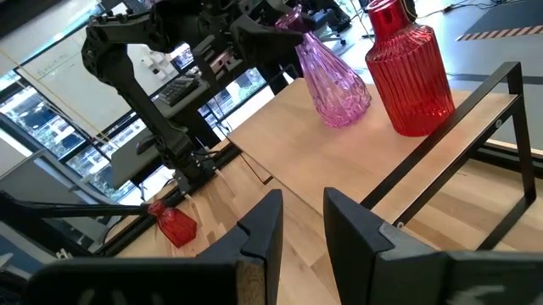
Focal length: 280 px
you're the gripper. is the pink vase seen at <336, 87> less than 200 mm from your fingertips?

nope

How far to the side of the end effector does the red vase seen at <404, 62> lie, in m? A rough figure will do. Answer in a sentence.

The off-center distance of the red vase seen at <404, 62> from the gripper centerline is 0.09 m right.

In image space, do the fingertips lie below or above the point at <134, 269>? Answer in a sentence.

In the shot, the fingertips are above the point at <134, 269>.

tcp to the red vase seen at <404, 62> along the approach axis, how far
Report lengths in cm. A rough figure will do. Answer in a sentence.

For the fingertips to be even with the red vase seen at <404, 62>, the arm must advance 14 cm.

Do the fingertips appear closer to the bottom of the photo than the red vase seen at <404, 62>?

Yep.

